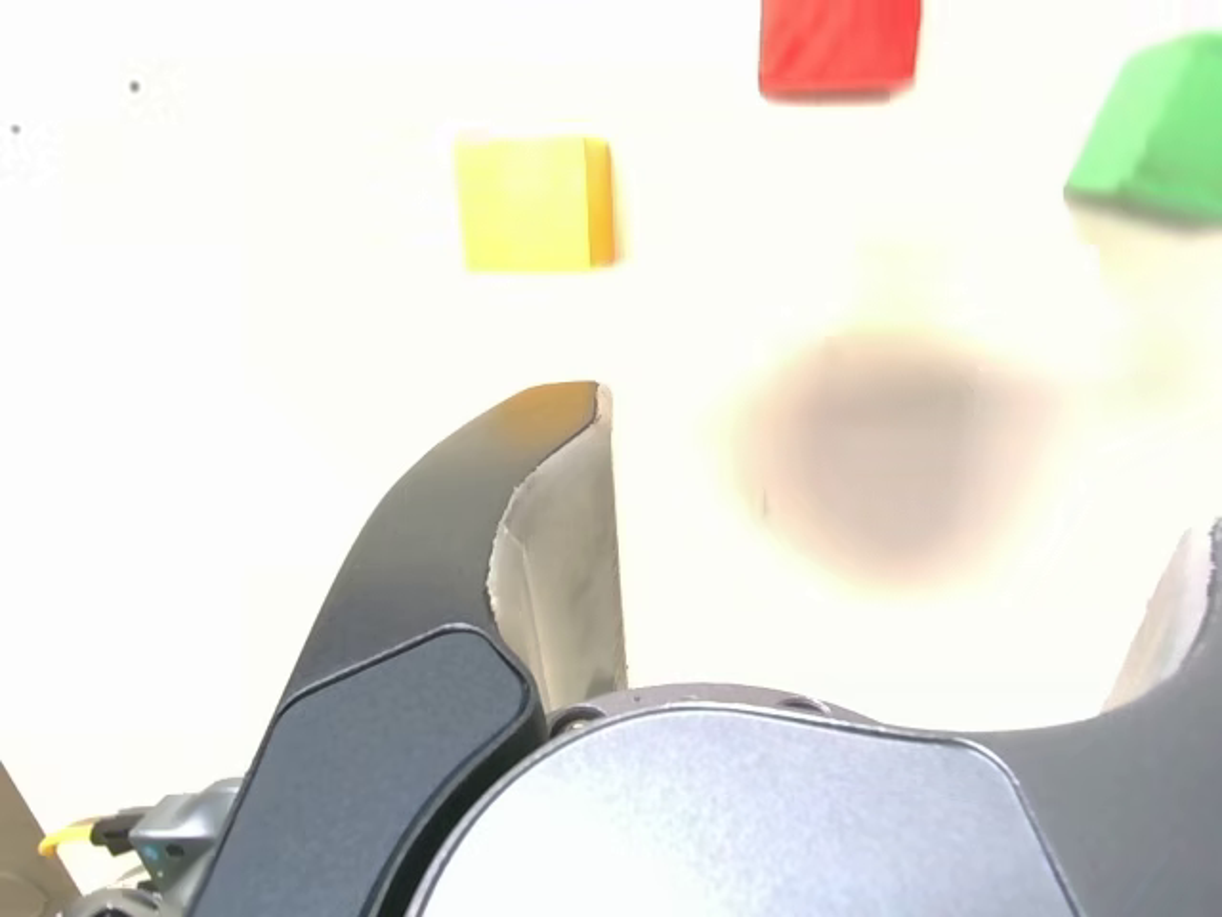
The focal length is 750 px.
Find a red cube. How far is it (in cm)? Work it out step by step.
Pixel: (821, 46)
Opposite edges: (760, 47), (917, 47)
Apparent size = 917 - 760 = 157 px
Physical size ≈ 3.9 cm
Distance from the camera = focal length * physical size / apparent size = 750 * 3.9 / 157 = 18.6 cm
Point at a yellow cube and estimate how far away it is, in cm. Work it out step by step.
Pixel: (537, 209)
Opposite edges: (533, 140), (538, 270)
Apparent size = sqrt((538 - 533)^2 + (270 - 140)^2) = 130 px
Physical size ≈ 3.7 cm
Distance from the camera = focal length * physical size / apparent size = 750 * 3.7 / 130 = 21.3 cm
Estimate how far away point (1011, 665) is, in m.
0.289
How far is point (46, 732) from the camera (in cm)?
41.6
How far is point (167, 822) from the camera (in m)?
0.394
